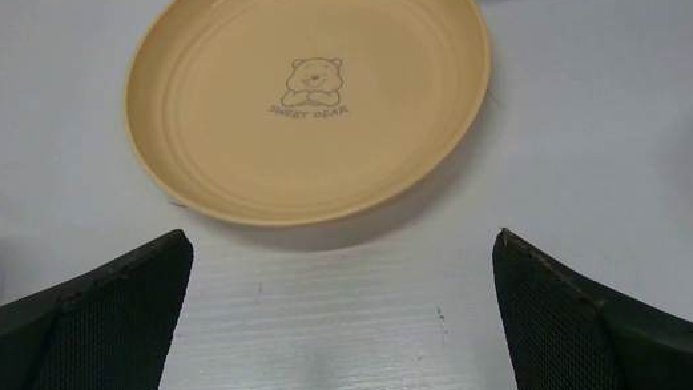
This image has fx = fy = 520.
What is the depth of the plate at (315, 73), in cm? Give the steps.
Actual size: about 19.4 cm
Edge pixels: (125, 112), (489, 51)
Size in the image = sqrt((489 - 125)^2 + (112 - 51)^2) = 369 px
Depth = focal length * actual size / size in the image = 520 * 19.4 / 369 = 27.3 cm
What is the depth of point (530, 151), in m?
0.26
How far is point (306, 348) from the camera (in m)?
0.23
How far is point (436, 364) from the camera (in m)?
0.22
